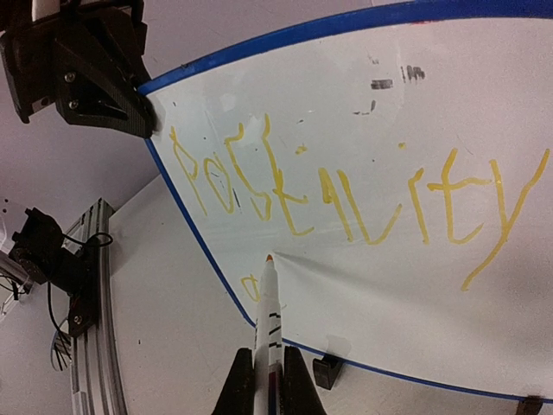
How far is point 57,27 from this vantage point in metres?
0.11

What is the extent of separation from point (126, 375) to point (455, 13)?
0.41 m

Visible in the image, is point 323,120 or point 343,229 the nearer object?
point 323,120

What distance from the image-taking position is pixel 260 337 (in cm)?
10.4

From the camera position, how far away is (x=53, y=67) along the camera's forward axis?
0.13 m

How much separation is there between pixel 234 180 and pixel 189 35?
1.512 ft

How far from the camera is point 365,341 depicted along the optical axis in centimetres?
16.2

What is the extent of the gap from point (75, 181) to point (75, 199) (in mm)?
44

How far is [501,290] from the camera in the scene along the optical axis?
9.0 centimetres

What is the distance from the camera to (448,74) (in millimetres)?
63

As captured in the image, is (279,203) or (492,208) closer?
(492,208)

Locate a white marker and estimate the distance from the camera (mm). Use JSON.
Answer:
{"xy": [267, 316], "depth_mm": 113}

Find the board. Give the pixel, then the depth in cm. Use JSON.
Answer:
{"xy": [346, 194], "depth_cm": 10.7}

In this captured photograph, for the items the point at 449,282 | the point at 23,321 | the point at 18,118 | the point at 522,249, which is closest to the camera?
the point at 522,249

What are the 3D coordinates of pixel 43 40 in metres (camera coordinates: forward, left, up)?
(0.111, 0.123, 0.091)

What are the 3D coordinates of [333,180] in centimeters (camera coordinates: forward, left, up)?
(10.6, -2.3, 1.0)

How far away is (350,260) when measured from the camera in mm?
128

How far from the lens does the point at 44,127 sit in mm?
434
